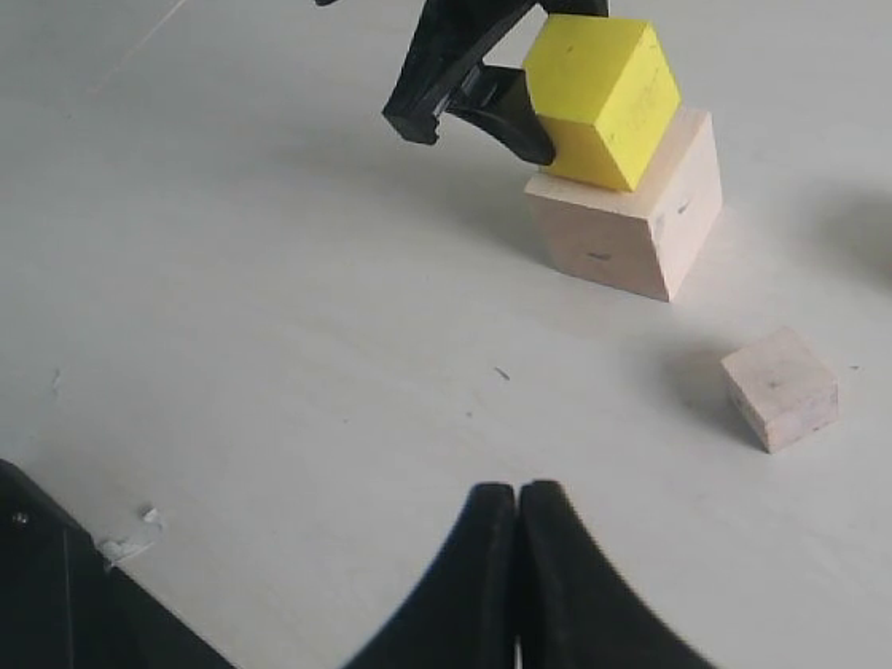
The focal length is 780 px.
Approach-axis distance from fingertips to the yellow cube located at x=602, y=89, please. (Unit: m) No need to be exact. 0.30 m ahead.
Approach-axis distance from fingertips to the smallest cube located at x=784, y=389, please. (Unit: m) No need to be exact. 0.24 m ahead.
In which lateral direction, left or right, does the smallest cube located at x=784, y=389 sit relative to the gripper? I'm going with right.
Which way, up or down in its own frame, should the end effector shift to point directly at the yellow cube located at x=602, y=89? In the end effector's frame, the vertical direction toward the yellow cube located at x=602, y=89 is up.
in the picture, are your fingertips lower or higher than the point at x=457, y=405 The fingertips are lower in the picture.
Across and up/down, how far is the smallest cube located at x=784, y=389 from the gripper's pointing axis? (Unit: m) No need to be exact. You'd move 0.13 m to the right and 0.09 m down.
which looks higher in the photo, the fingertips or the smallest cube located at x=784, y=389 The smallest cube located at x=784, y=389 is higher in the photo.
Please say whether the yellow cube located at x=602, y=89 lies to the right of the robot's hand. Yes.
